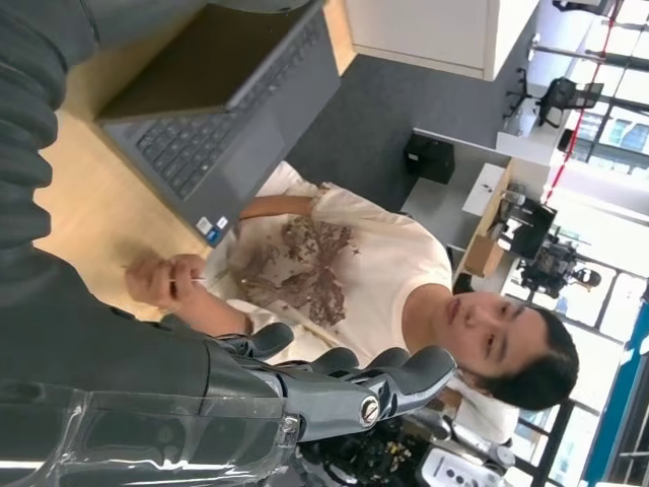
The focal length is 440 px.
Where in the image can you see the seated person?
(371,275)

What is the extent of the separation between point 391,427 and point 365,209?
138.9 cm

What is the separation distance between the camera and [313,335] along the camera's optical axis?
855 millimetres

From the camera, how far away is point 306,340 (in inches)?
33.57

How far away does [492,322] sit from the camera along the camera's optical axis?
0.707 metres

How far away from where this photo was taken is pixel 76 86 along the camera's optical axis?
414mm

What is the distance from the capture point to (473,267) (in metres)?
2.656

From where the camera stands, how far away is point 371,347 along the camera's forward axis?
2.721ft

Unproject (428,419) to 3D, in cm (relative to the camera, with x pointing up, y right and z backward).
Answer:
(-85.1, 50.4, -207.5)

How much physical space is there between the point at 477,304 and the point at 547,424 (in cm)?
763.5

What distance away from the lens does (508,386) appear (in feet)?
2.288

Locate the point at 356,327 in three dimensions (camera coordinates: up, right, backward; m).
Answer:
(-0.162, 0.063, -0.841)

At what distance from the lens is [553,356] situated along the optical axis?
0.670m

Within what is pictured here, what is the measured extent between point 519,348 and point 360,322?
0.953ft

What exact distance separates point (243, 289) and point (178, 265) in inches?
17.27
